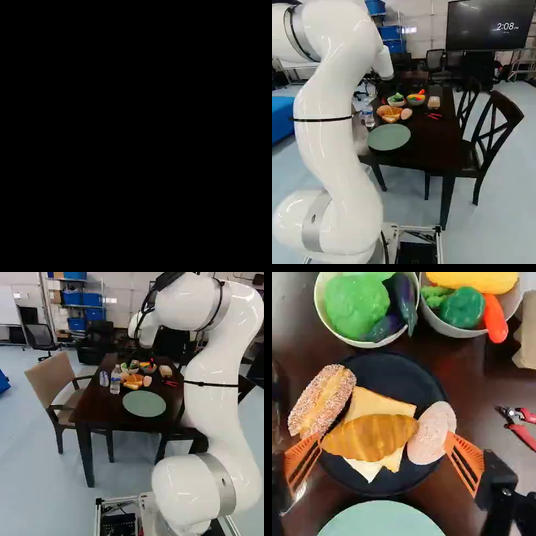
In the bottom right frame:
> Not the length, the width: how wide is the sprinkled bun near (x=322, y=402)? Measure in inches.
Something like 2.4 in.
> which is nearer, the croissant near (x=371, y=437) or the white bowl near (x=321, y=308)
The croissant, by the look of it.
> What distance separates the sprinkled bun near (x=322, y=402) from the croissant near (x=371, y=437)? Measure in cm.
9.0 cm
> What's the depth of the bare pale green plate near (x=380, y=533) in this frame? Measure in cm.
The camera is 27.4 cm from the bare pale green plate near (x=380, y=533).
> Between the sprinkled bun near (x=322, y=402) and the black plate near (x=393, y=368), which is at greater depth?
I think the black plate.
